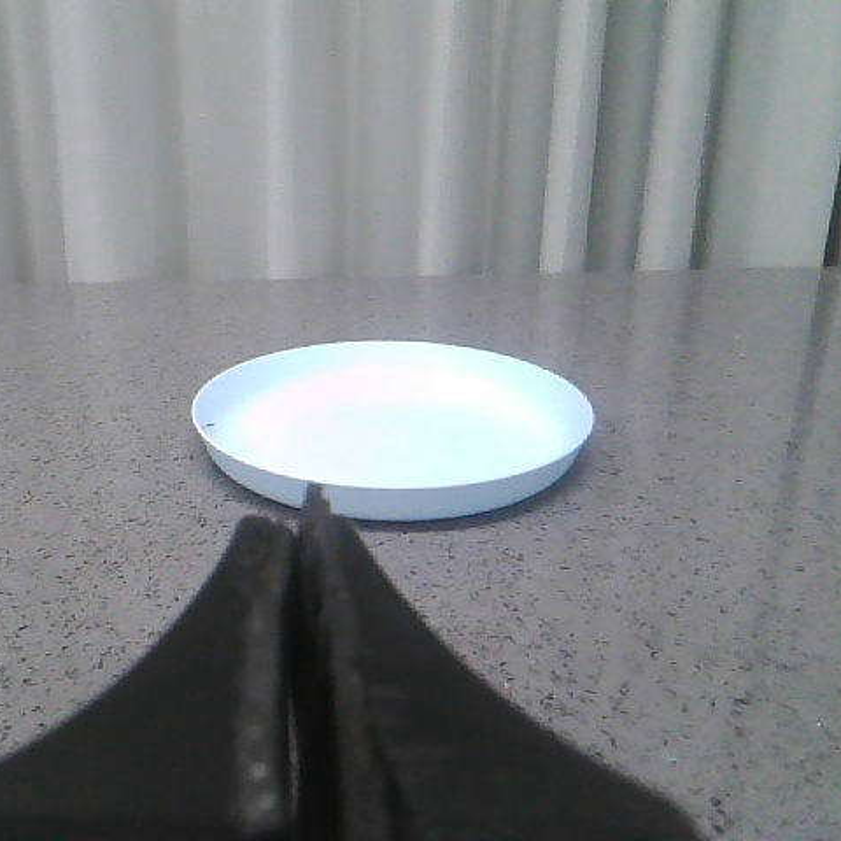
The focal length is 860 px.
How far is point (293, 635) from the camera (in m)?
0.10
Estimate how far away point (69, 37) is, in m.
0.67
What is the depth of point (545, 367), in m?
0.51
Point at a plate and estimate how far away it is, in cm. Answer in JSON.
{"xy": [395, 426], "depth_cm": 42.7}
